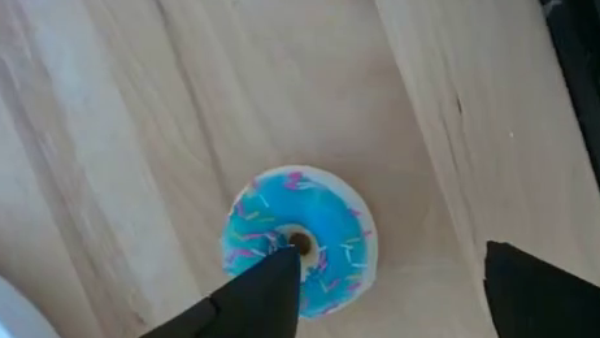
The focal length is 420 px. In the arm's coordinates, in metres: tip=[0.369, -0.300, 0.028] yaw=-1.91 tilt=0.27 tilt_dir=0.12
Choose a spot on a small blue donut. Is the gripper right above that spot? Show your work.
Small blue donut: at (296, 200)
Going straight down, the gripper lands at: (391, 231)
Gap right in the image ≈ -0.026 m
Gap up in the image ≈ 0.012 m
Image right, in the arm's axes = (cos(yaw), sin(yaw)) = (cos(-1.91), sin(-1.91)) = (-0.333, -0.943)
Image up, in the arm's axes = (-sin(yaw), cos(yaw)) = (0.943, -0.333)
Move = gap right × image right + gap up × image up = -0.026 × (-0.333, -0.943) + 0.012 × (0.943, -0.333) = (0.020, 0.021) m
Target = tip + move = (0.369, -0.300) + (0.020, 0.021) = (0.389, -0.279) m
Length of the move = √(0.020² + 0.021²) = 0.029 m
Lined up (within 0.02 m)? 0.029 ≥ 0.02, so no
